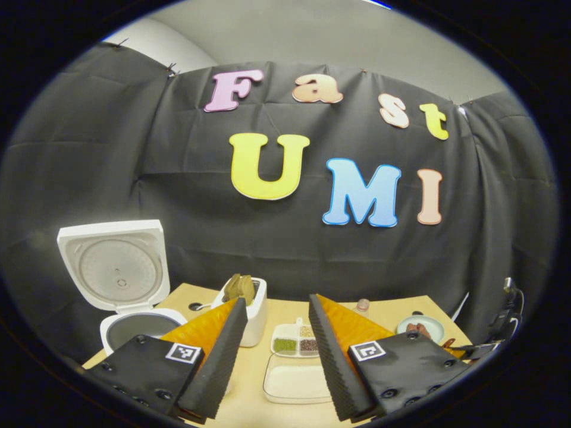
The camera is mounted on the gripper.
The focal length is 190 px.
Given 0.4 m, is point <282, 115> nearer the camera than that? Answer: Nope.
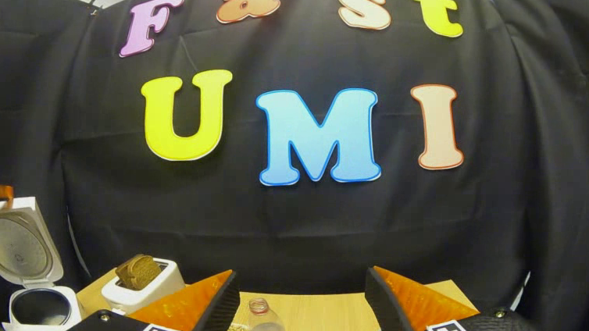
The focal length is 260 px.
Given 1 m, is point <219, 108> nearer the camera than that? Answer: Yep.
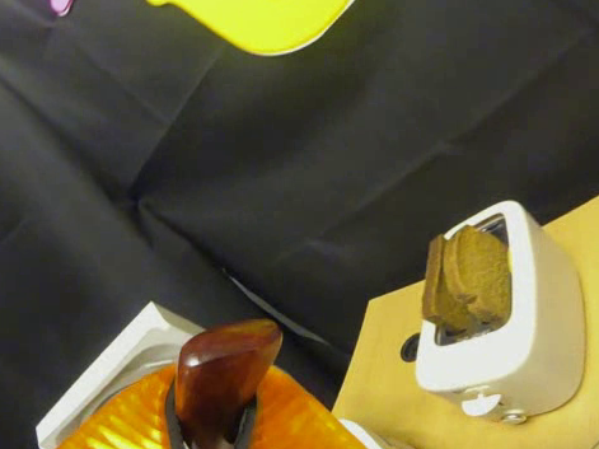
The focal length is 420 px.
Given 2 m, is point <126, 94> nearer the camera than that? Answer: Yep.
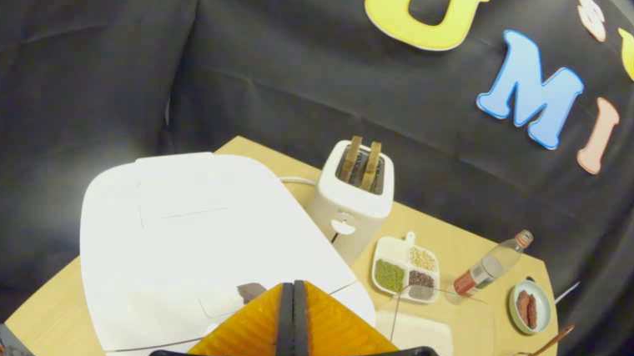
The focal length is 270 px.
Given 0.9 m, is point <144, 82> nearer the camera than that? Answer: Yep.
